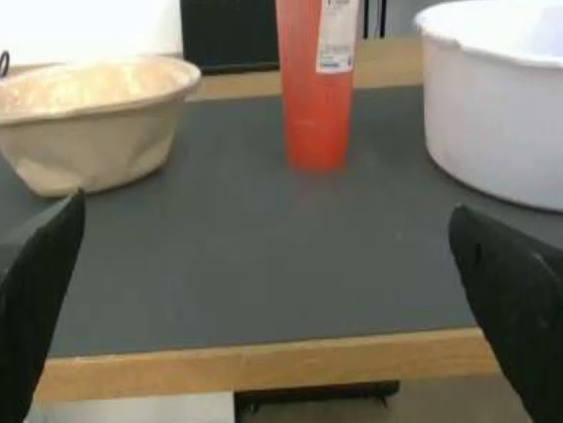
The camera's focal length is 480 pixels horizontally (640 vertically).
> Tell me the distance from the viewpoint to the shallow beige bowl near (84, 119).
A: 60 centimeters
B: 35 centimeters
B
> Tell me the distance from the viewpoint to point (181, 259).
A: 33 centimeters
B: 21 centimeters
A
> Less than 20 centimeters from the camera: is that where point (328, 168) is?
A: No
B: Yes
A
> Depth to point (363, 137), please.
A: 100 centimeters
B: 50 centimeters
B
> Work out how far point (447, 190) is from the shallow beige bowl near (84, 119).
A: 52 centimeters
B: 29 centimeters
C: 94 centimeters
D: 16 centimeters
B
